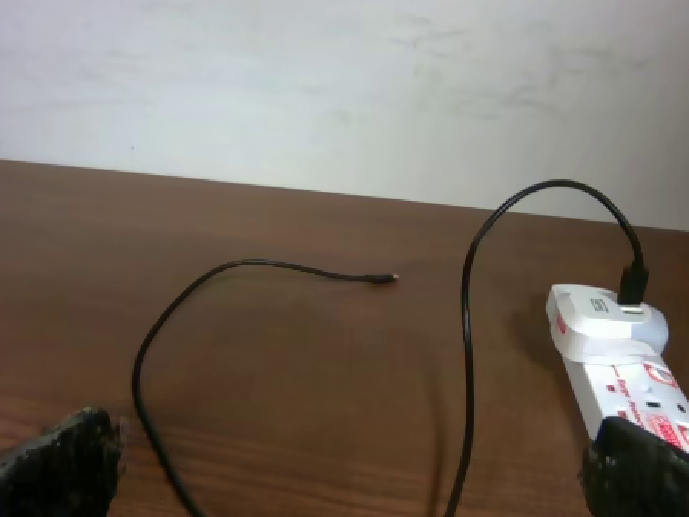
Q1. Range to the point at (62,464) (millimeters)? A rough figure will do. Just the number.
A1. 79

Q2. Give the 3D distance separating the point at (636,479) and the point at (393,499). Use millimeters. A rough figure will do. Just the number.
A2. 215

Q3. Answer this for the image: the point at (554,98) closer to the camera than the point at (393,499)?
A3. No

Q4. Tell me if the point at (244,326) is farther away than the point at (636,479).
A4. Yes

